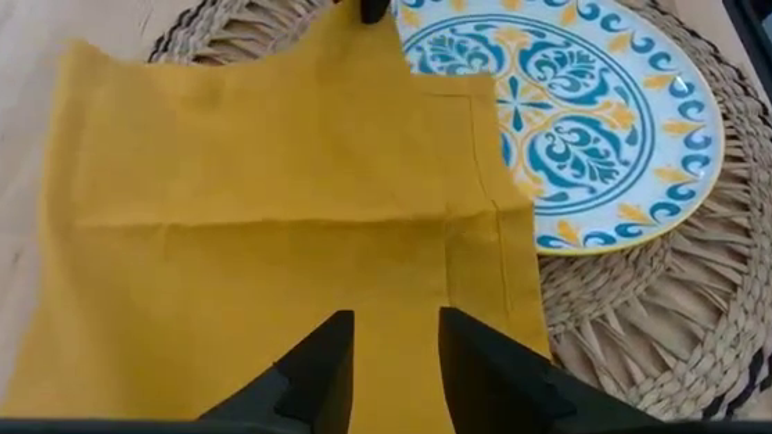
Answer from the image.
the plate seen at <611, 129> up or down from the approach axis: up
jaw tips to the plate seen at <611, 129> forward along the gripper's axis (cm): 15.4
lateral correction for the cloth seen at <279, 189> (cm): 4.8 to the left
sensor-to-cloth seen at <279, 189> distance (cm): 21.4
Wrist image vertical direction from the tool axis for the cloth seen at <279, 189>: up
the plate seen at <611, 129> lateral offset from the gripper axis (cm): 12.7 to the right
